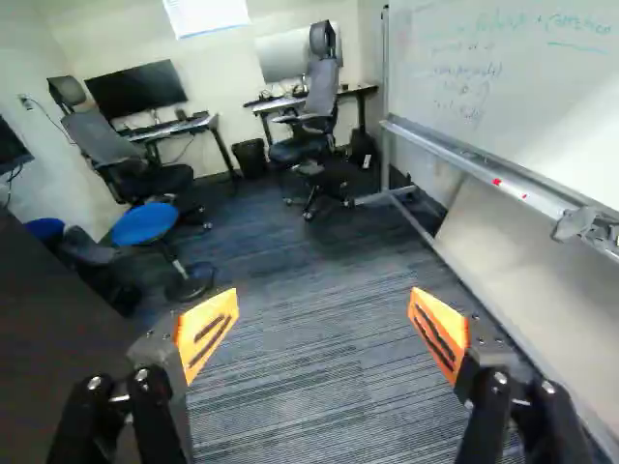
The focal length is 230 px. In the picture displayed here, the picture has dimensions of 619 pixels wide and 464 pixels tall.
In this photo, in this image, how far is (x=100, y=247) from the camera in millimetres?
1902

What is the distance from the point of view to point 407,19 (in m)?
1.074

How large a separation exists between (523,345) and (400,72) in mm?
1445

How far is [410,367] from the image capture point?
987 millimetres

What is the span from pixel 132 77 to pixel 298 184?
71.62 inches

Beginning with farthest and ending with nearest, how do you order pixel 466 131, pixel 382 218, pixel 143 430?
pixel 382 218
pixel 466 131
pixel 143 430

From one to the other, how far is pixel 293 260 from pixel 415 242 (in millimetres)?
848

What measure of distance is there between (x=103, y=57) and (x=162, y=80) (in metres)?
0.588

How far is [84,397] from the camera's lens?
3.66 inches

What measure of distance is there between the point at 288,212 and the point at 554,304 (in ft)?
5.920

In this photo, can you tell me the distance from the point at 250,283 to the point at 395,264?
941mm

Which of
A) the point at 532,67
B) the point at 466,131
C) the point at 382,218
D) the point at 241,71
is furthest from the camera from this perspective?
the point at 241,71

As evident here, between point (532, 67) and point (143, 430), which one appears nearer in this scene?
point (143, 430)

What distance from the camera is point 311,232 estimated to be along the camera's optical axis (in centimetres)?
182.9

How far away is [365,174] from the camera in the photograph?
2491mm

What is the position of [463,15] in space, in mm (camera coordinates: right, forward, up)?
(506, 774, 788)

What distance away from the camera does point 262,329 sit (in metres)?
1.244

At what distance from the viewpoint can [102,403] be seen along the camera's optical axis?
3.79 inches

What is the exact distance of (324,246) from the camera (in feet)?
5.510

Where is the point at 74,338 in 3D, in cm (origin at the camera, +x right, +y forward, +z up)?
(-70.9, 65.2, -28.2)

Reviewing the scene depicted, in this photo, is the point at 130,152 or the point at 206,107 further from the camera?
the point at 206,107

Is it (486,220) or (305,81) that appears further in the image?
(305,81)

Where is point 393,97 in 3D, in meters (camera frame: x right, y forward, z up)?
(0.456, 1.398, 0.886)
